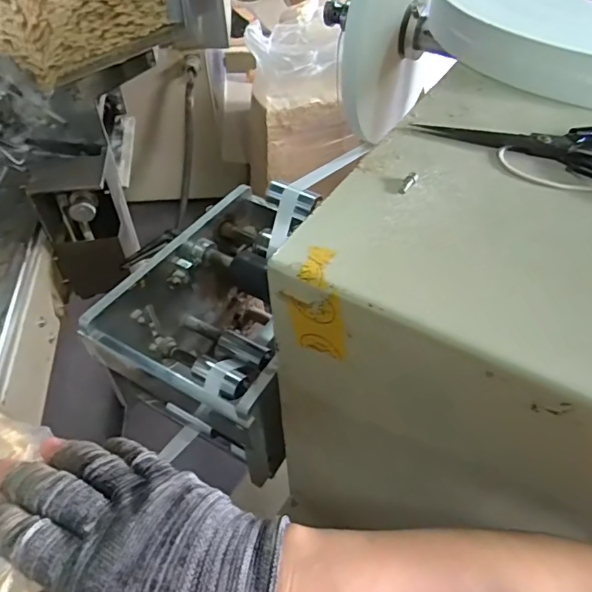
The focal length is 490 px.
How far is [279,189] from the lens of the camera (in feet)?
2.386

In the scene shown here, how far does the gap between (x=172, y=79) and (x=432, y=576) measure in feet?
6.398

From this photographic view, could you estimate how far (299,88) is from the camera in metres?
1.677

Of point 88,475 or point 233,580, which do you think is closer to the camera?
point 233,580

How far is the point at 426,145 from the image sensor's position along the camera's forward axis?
42.8cm

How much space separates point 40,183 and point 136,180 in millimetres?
1060

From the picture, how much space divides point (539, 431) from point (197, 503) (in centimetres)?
20.7

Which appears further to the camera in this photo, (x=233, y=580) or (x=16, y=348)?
(x=16, y=348)

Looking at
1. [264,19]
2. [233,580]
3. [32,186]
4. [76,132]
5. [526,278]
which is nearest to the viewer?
[233,580]

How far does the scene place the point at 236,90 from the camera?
263.4 cm

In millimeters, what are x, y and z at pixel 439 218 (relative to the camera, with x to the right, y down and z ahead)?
(108, -59, 358)

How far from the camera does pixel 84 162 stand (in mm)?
1181

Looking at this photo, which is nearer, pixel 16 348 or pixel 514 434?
pixel 514 434

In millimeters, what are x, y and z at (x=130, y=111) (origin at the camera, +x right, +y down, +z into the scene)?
(-631, -715, 1922)

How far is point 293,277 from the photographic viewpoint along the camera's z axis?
0.332 meters

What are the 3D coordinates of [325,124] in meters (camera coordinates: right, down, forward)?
(0.108, -0.622, 1.738)

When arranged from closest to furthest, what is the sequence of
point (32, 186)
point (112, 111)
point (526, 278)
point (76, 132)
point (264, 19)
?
point (526, 278)
point (32, 186)
point (76, 132)
point (112, 111)
point (264, 19)

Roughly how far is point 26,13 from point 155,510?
1097mm

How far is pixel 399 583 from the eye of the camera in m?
0.249

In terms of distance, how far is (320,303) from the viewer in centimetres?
33.3

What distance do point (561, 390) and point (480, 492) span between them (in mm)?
152

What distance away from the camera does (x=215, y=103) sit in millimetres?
2118

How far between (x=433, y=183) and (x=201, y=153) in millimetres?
1730
